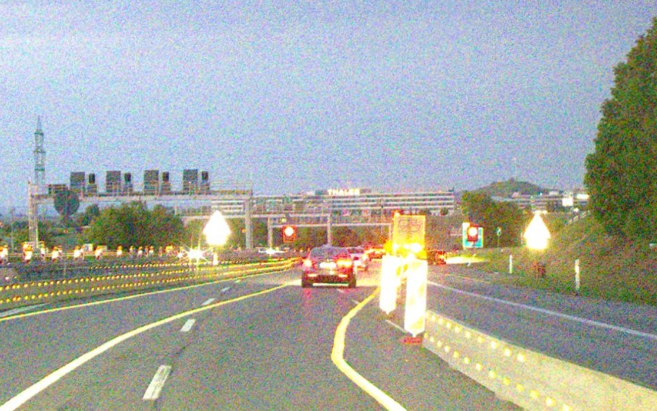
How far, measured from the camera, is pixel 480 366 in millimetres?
28830

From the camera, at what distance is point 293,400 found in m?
23.4

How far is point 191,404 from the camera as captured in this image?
22.7 m

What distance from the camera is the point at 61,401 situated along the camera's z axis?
75.0 ft

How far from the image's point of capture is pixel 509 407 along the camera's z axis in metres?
22.6

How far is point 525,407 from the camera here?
74.1 feet

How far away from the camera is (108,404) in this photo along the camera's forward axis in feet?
74.2
